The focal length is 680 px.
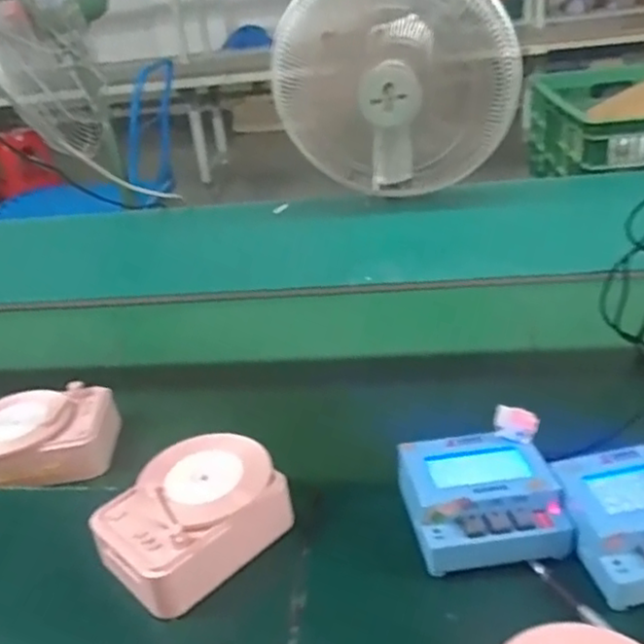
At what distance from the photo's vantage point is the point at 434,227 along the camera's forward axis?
43.77 inches

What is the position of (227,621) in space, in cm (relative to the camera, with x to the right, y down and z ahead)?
(-6.5, 20.6, 46.6)

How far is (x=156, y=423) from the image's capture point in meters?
0.705

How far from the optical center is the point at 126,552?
1.573 ft

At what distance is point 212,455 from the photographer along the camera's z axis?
54.1 cm

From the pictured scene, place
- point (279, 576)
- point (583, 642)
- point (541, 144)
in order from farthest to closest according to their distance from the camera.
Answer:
point (541, 144) > point (279, 576) > point (583, 642)

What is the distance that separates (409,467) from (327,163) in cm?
79.3

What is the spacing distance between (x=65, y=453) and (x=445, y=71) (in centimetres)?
85.5

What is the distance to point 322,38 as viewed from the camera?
106.7cm

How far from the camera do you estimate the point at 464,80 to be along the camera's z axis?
3.640 feet

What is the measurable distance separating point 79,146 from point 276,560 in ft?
4.527

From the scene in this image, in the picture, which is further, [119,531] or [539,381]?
[539,381]

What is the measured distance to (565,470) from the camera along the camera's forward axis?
486 mm

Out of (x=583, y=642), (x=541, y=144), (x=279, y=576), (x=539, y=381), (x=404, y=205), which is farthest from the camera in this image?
(x=541, y=144)

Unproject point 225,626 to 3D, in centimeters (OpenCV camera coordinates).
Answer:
(-6.6, 20.8, 46.3)

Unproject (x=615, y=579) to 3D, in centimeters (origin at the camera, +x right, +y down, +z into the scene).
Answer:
(18.4, 16.2, 42.4)

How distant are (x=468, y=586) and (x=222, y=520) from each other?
17.8 cm

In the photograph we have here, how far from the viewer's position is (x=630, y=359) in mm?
712

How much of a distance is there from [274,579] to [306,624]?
0.045 metres

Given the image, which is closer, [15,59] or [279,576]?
[279,576]

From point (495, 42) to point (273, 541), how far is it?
0.859m

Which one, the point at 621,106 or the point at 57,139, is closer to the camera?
the point at 57,139

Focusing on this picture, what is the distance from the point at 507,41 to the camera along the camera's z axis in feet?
3.414
